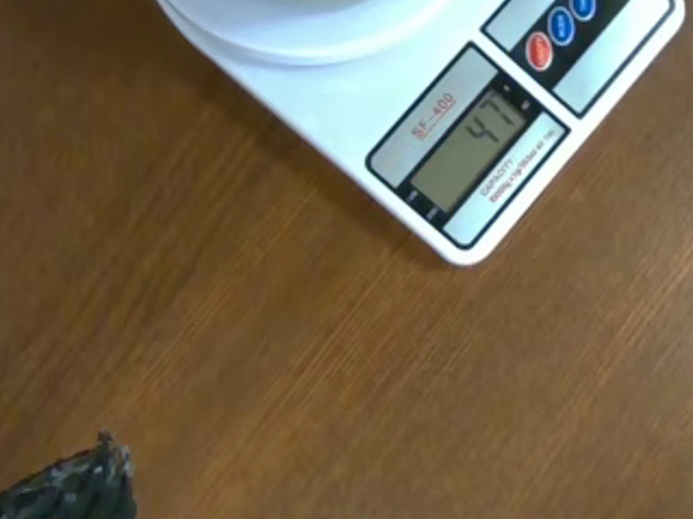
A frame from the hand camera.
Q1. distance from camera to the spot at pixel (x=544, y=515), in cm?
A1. 28.2 centimeters

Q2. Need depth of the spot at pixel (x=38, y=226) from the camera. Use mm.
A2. 324 millimeters

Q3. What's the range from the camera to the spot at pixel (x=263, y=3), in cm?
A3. 27.3 centimeters

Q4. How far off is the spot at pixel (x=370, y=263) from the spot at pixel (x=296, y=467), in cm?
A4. 8.9 centimeters

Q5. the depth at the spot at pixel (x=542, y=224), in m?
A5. 0.294 meters

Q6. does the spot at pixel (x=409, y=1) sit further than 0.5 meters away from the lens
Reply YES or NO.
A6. NO

